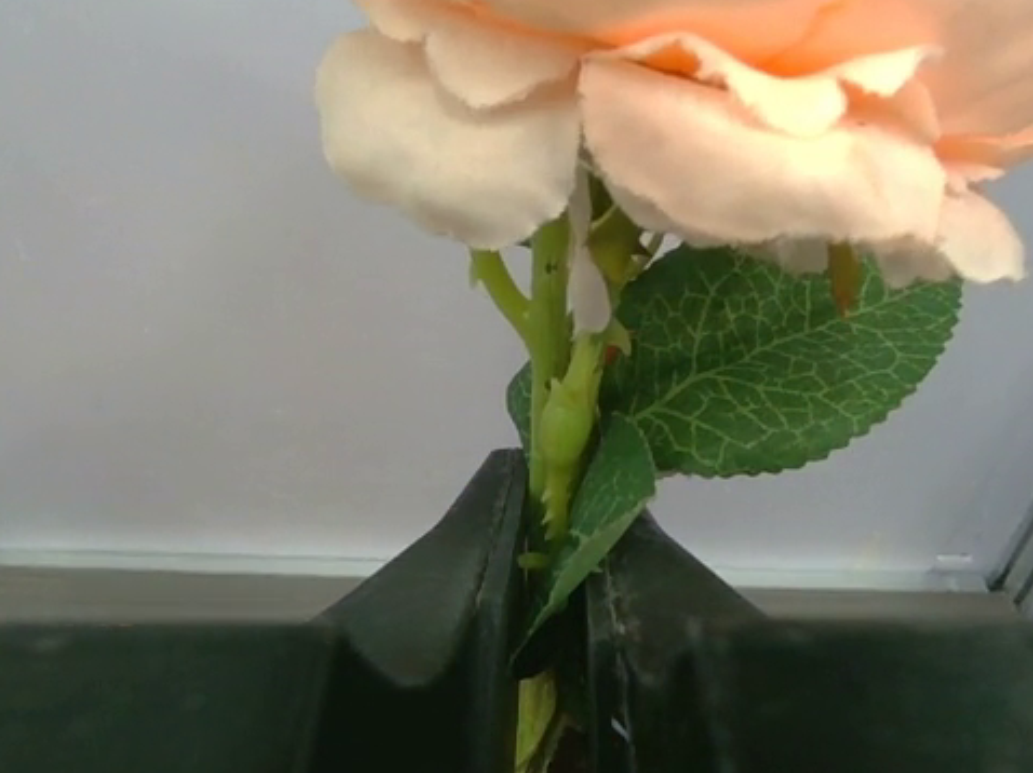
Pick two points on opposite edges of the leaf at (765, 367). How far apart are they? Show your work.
Physical span ≈ 3.6 cm
Edge pixels: (629, 355), (919, 381)
Apparent span = √((919 − 629)² + (381 − 355)²) = 291 px
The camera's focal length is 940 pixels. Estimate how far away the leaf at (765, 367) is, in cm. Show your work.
Distance = focal length × physical span / apparent span = 940 × 3.6 / 291 = 11.6 cm
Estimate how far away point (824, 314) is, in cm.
11.4
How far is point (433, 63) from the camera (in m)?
0.072
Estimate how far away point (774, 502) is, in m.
0.771
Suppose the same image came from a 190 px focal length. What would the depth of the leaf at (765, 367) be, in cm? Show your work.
Distance = focal length × physical span / apparent span = 190 × 3.6 / 291 = 2.4 cm
